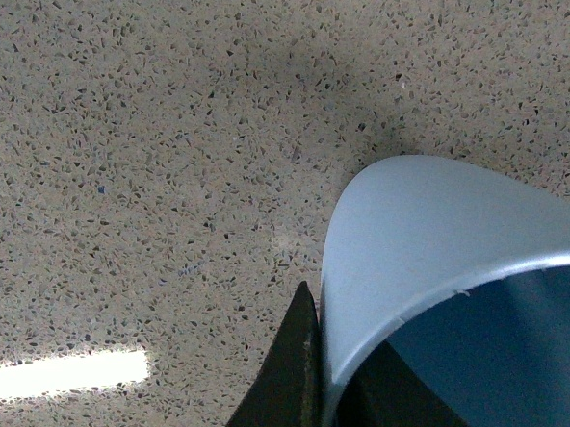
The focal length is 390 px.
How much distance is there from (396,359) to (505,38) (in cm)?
16.2

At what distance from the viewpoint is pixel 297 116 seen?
165 millimetres

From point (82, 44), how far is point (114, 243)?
81mm

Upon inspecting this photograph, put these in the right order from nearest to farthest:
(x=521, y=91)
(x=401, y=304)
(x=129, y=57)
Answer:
(x=401, y=304), (x=129, y=57), (x=521, y=91)

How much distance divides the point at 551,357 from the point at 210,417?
14.5 cm

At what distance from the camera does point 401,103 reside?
169 mm

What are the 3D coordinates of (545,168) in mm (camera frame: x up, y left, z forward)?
(21, -122, 181)

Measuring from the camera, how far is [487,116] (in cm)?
17.4

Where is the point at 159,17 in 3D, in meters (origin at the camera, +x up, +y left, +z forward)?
(0.079, 0.050, 0.152)

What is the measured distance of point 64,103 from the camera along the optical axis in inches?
6.00

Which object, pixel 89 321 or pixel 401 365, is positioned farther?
pixel 89 321

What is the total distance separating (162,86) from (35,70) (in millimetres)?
49

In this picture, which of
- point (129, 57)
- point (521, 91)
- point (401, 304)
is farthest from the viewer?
point (521, 91)

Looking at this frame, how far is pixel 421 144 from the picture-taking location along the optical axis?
172 mm

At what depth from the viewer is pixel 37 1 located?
0.478 feet

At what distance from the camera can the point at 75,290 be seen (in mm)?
164

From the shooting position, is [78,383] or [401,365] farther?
[78,383]

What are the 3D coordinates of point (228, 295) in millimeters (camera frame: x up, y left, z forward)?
(-37, 25, 173)

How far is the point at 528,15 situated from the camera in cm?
17.0

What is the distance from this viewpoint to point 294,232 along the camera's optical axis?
17.2 cm

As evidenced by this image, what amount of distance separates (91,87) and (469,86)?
0.161 metres

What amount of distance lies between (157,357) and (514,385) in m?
0.141

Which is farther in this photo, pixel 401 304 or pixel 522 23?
pixel 522 23
